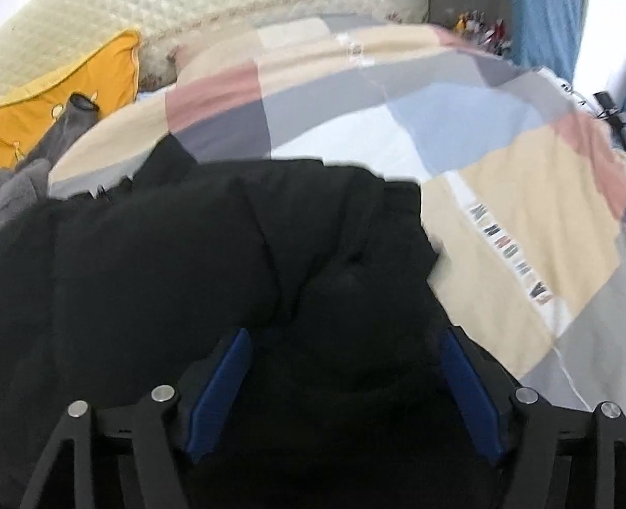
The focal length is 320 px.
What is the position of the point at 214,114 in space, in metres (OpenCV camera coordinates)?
(-0.171, -0.233, 0.488)

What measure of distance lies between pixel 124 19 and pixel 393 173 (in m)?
0.900

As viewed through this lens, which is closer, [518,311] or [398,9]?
[518,311]

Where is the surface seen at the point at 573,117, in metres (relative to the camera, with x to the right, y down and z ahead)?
(0.445, -0.238, 0.379)

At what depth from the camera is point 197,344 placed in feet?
0.438

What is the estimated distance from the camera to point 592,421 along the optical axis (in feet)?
0.163

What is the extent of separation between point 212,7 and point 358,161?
2.457 feet

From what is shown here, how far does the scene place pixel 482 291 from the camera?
0.251m

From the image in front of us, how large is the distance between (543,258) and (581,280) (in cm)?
4.6

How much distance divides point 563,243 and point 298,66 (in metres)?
0.531

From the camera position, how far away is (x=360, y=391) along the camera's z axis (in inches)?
5.49

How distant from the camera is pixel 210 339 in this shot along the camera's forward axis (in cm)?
13.5

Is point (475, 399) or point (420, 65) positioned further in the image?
point (420, 65)

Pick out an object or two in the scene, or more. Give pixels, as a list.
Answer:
- black padded coat (203,257)

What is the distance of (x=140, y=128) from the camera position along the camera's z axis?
1.573 feet

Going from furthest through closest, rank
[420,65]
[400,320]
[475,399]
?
[420,65]
[400,320]
[475,399]

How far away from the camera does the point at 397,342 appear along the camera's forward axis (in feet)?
0.468

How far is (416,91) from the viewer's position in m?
0.440
